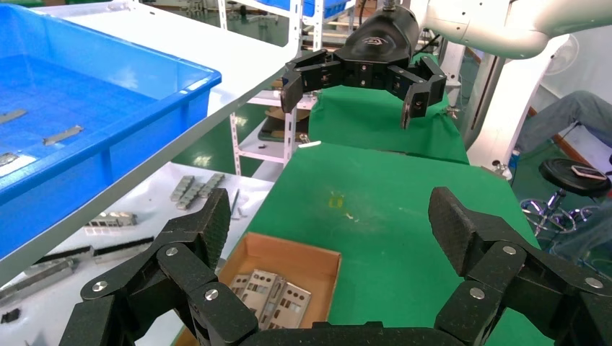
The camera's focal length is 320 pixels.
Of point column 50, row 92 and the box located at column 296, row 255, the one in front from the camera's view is point column 50, row 92.
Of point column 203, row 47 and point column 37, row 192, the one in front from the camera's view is point column 37, row 192.
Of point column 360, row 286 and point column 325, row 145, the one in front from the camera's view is point column 360, row 286.
